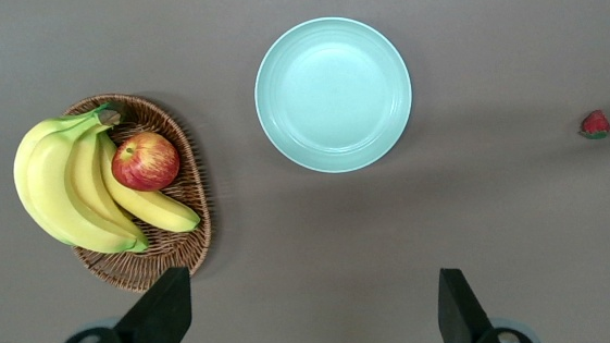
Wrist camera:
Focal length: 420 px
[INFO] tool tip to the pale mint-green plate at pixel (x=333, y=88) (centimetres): 39.8
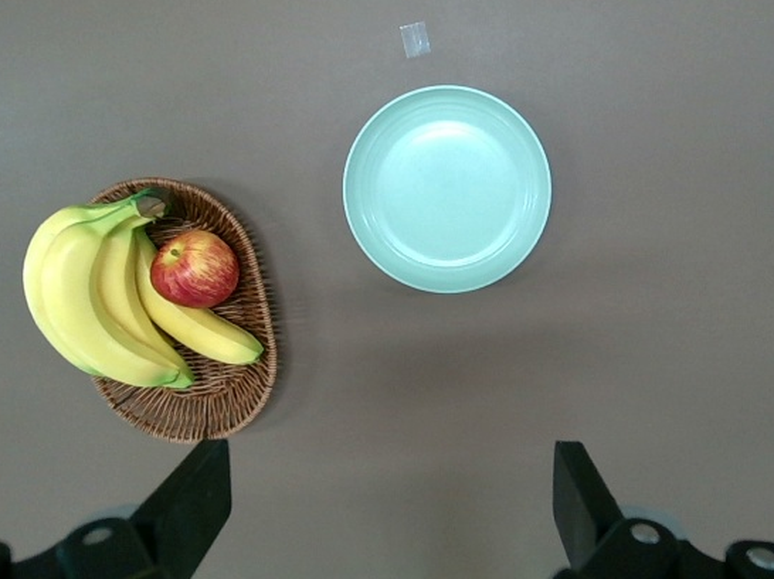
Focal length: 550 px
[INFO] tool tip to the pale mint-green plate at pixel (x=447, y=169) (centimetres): 39.9
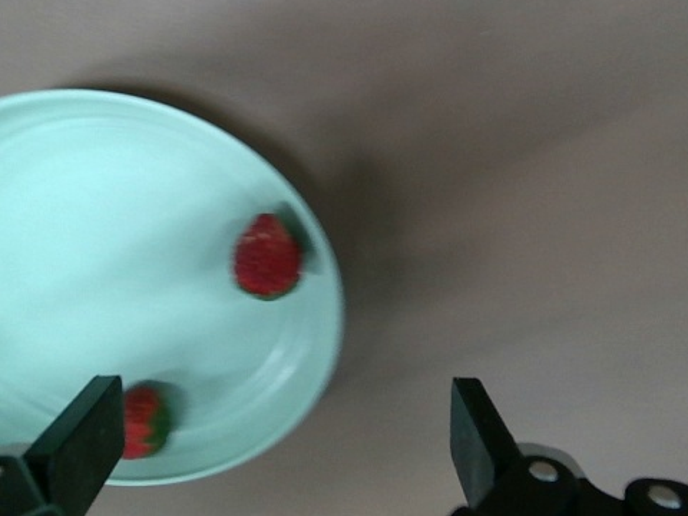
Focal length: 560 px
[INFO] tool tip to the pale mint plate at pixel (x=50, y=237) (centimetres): 14.2
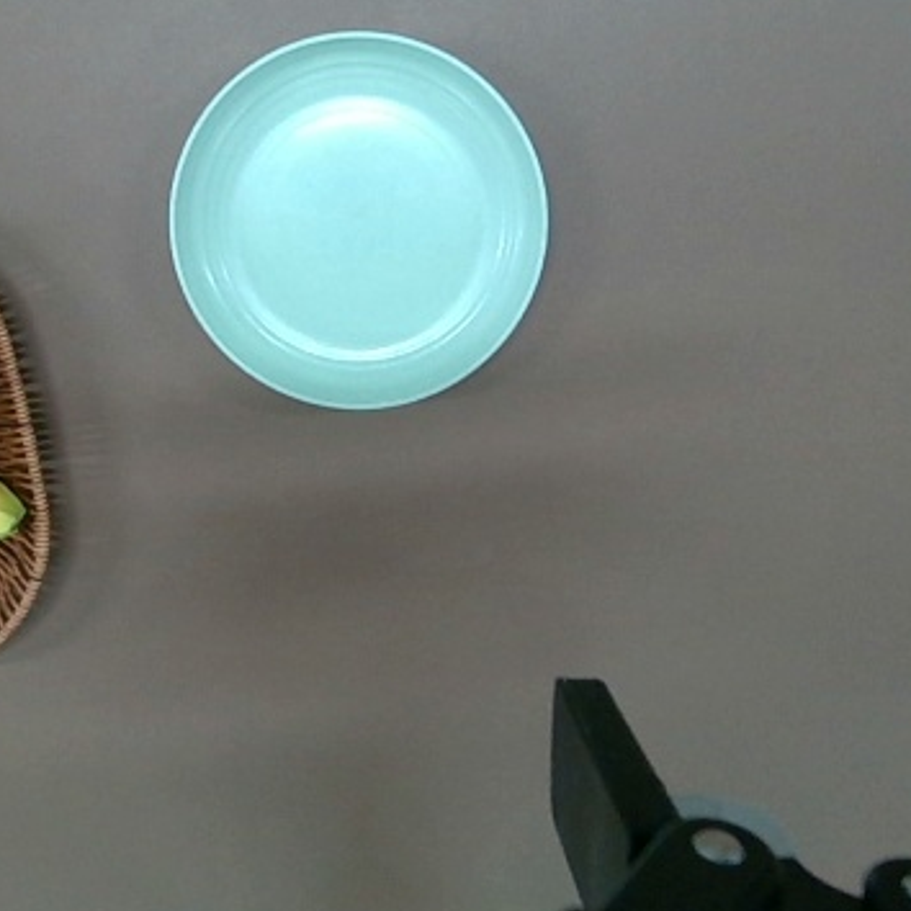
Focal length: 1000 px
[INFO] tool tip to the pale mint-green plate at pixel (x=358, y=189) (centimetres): 39.8
